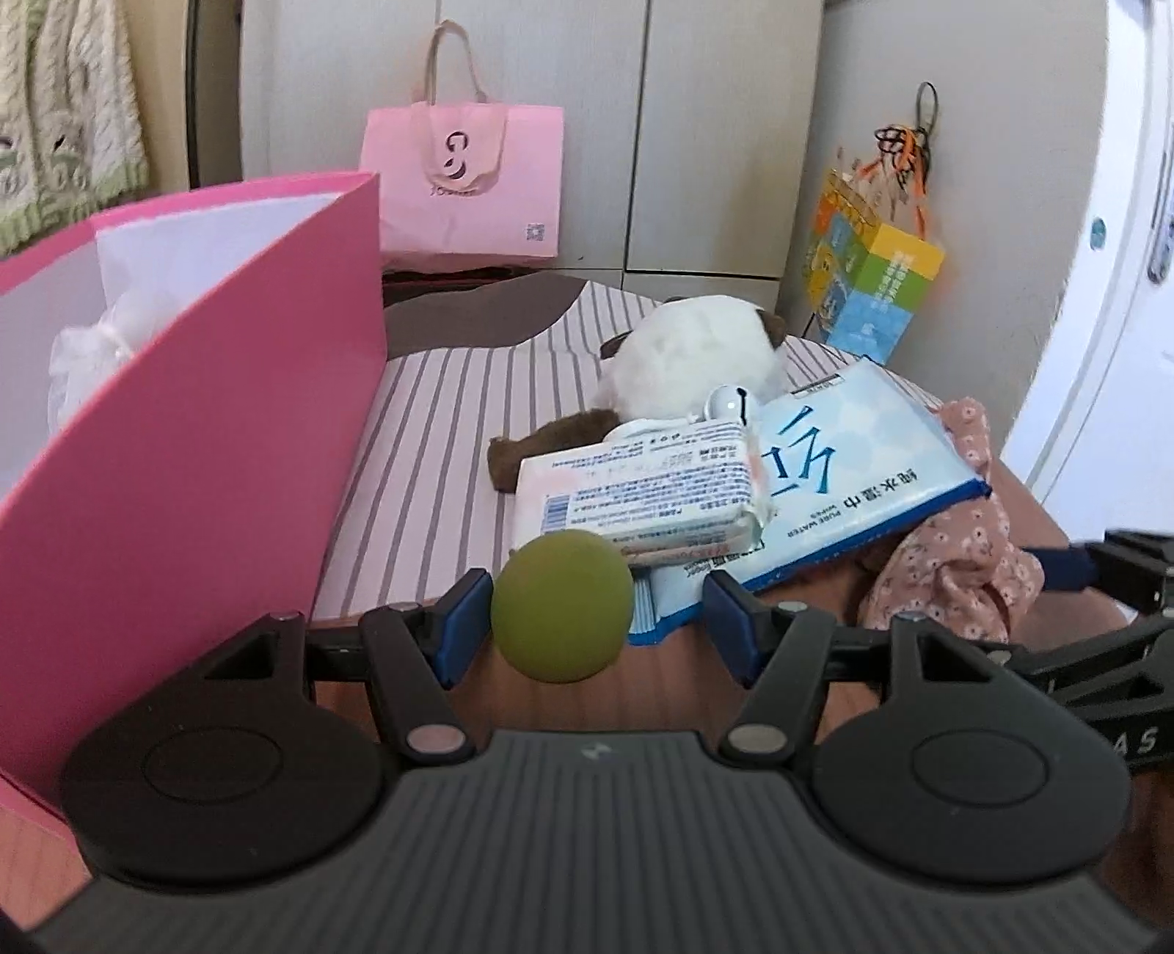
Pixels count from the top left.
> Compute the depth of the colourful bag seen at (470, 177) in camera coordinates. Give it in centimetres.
72.8 centimetres.
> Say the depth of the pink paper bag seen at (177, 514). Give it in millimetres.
80 millimetres.
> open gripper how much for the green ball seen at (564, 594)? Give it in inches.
1.5 inches.
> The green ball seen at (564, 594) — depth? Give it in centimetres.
13.2 centimetres.
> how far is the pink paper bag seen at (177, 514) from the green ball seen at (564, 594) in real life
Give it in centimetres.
9.1 centimetres.
